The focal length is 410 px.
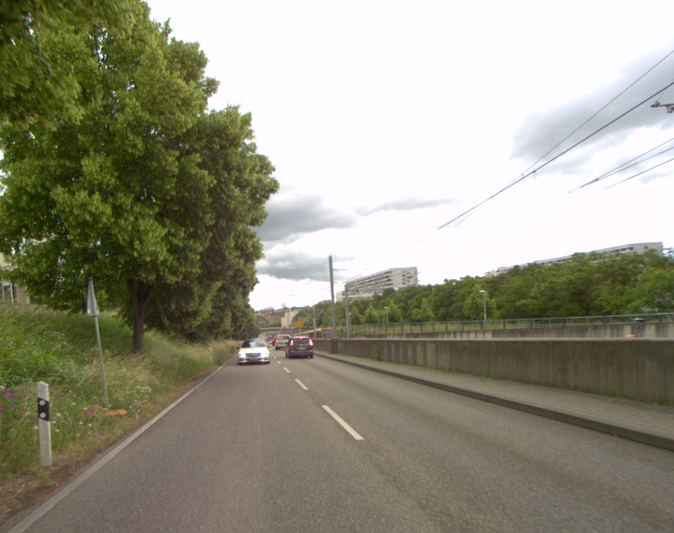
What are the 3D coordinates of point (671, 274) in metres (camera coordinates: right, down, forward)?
(34.64, 1.53, 53.66)

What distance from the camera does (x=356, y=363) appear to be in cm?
2150

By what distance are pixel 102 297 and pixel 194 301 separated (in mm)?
3494

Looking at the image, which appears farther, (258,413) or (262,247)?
(262,247)

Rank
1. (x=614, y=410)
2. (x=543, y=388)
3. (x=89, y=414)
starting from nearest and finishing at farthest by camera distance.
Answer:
(x=89, y=414), (x=614, y=410), (x=543, y=388)

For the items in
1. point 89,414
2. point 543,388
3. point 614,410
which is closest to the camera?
point 89,414

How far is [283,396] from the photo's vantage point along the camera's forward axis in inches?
440

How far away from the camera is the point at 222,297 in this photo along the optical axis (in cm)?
2810

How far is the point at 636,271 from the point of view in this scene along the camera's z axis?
64.9m

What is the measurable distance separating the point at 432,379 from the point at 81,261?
11358 millimetres

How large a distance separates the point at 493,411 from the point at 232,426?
5.40 meters

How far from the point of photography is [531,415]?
7.97 m

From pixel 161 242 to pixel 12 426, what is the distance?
888 cm

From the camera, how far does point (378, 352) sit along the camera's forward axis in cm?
2115

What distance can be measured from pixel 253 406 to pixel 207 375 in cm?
893

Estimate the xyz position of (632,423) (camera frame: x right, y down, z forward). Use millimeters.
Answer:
(4355, 2437, 7073)

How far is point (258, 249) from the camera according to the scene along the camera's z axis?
14456 millimetres

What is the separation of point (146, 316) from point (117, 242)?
8.24 m

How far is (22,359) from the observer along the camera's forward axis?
26.4 ft

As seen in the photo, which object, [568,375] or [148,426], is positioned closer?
[148,426]

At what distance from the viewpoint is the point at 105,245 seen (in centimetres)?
1150

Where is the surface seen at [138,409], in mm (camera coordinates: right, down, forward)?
(-4230, 2961, 7822)
